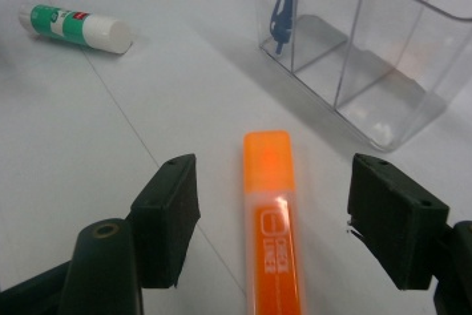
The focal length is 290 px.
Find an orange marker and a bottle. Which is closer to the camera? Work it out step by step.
Orange marker: at (274, 294), depth ≈ 12.3 cm
Bottle: at (96, 31), depth ≈ 21.8 cm
Compare the depths: 12.3 < 21.8
Closer: orange marker
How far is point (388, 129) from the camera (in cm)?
17.5
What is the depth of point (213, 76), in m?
0.212
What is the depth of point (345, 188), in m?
0.160
